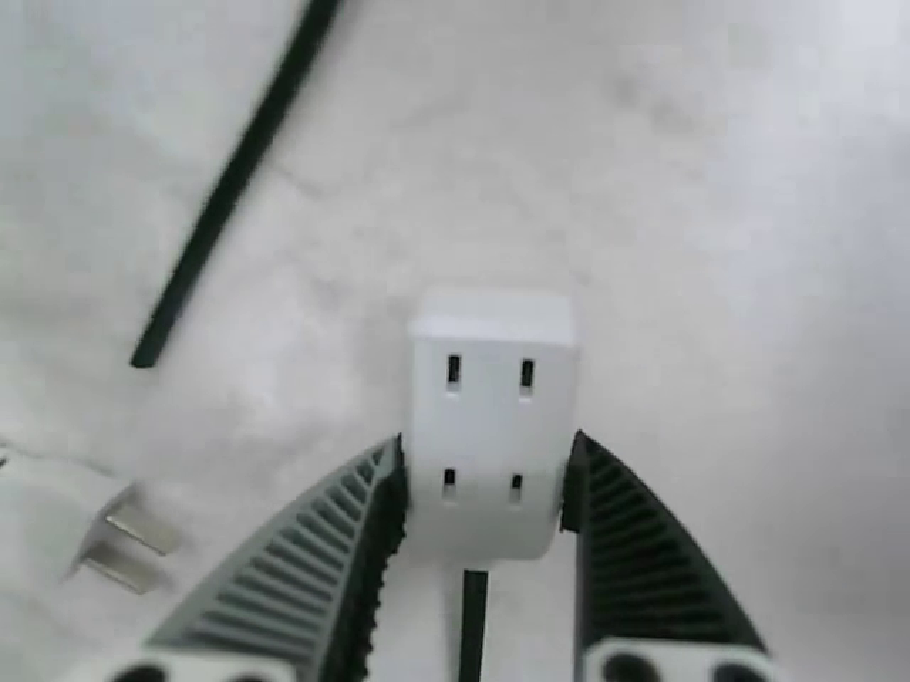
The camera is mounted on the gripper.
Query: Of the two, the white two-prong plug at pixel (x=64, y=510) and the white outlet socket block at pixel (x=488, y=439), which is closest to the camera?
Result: the white outlet socket block
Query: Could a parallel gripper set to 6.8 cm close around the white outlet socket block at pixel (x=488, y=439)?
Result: yes
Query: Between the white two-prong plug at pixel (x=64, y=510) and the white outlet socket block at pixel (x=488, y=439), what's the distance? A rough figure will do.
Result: 10 cm
